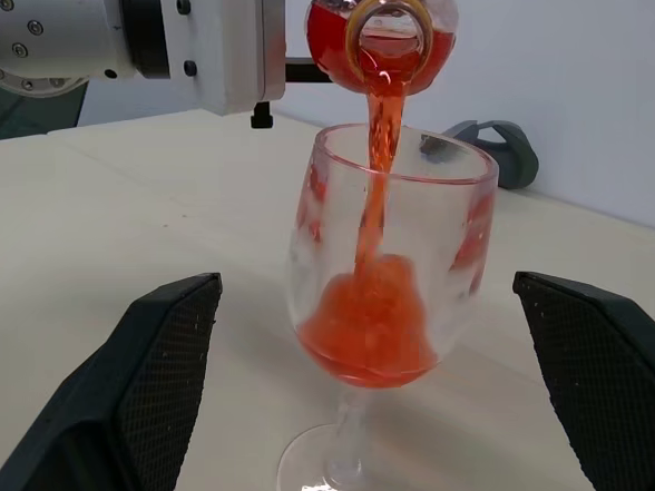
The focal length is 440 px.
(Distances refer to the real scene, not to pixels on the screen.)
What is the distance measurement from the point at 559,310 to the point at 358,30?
0.369ft

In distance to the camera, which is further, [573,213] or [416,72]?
[573,213]

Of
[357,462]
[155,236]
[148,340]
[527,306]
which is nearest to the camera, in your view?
[148,340]

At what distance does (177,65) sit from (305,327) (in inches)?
4.44

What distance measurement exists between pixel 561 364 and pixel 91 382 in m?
0.08

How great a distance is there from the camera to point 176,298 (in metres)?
0.08

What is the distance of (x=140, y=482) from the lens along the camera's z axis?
0.203 feet

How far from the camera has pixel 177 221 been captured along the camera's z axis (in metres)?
0.46

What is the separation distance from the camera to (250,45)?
154 mm

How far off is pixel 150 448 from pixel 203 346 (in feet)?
0.09

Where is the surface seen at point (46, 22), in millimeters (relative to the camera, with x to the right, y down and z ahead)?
(-117, -93, 180)

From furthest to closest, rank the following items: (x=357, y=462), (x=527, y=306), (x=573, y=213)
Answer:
(x=573, y=213) → (x=357, y=462) → (x=527, y=306)

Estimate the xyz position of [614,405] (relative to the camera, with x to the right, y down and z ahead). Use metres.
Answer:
(0.045, 0.025, 0.069)

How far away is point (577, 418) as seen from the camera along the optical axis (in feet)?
0.26

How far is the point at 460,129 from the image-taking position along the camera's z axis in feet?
1.69

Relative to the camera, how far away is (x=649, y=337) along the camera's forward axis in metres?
0.07

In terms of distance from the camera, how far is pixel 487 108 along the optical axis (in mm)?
624

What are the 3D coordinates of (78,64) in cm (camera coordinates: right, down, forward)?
(-11.1, -8.1, 19.3)

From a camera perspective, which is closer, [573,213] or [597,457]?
[597,457]

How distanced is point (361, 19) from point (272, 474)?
21.9 cm

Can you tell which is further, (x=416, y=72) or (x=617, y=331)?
(x=416, y=72)

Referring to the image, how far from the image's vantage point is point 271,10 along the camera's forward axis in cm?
15.5
